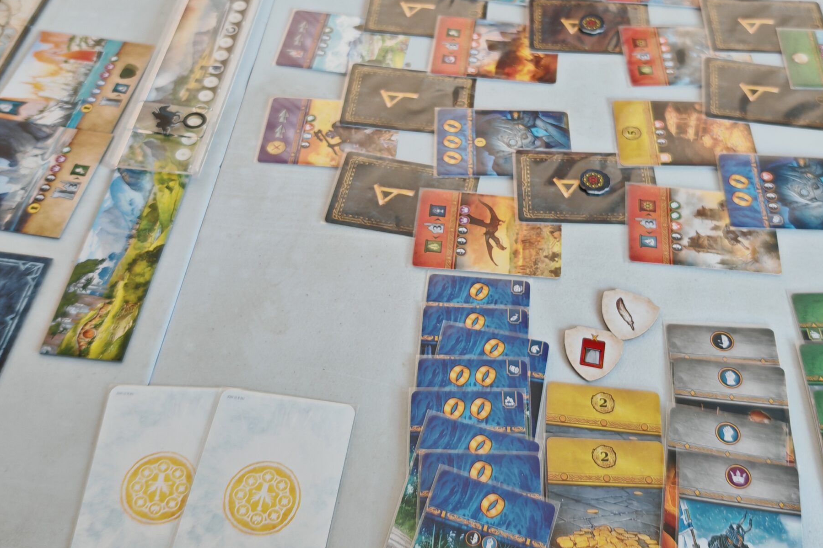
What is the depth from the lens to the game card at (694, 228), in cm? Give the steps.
Opposite edges: (626, 222), (776, 235)
True span across the view ≈ 7.1 cm
Apparent span = √((776 - 626)² + (235 - 222)²) = 151 px
Focal length ≈ 910 px
Depth = focal length × true span / apparent span = 910 × 7.1 / 151 = 42.8 cm
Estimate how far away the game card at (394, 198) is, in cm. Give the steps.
Opposite edges: (339, 168), (475, 191)
True span across the view ≈ 7.9 cm
Apparent span = √((475 - 339)² + (191 - 168)²) = 138 px
Depth = focal length × true span / apparent span = 910 × 7.9 / 138 = 52.1 cm
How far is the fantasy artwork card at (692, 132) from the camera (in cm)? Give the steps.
Opposite edges: (615, 133), (752, 134)
True span across the view ≈ 7.2 cm
Apparent span = √((752 - 615)² + (134 - 133)²) = 137 px
Depth = focal length × true span / apparent span = 910 × 7.2 / 137 = 47.8 cm
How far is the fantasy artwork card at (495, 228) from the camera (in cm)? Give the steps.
Opposite edges: (415, 227), (561, 240)
True span across the view ≈ 7.1 cm
Apparent span = √((561 - 415)² + (240 - 227)²) = 147 px
Depth = focal length × true span / apparent span = 910 × 7.1 / 147 = 44.0 cm
